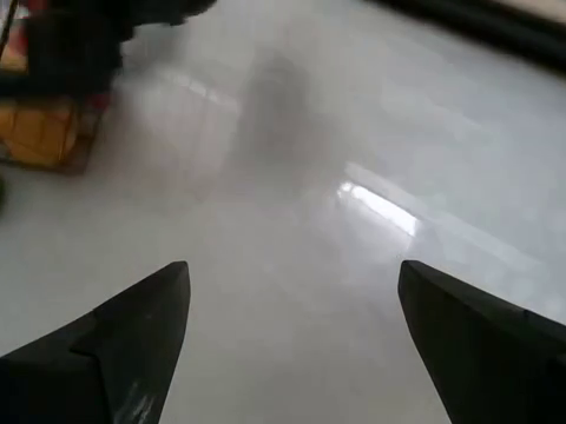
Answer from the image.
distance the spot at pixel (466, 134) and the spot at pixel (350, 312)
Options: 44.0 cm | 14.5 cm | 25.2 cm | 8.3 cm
14.5 cm
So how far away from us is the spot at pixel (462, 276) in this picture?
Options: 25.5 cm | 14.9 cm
25.5 cm
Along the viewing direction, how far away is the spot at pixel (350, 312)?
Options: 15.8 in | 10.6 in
10.6 in
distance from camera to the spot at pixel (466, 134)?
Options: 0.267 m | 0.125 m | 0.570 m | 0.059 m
0.267 m
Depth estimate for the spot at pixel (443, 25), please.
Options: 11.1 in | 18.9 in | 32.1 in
11.1 in
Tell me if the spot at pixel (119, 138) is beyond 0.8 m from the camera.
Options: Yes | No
No
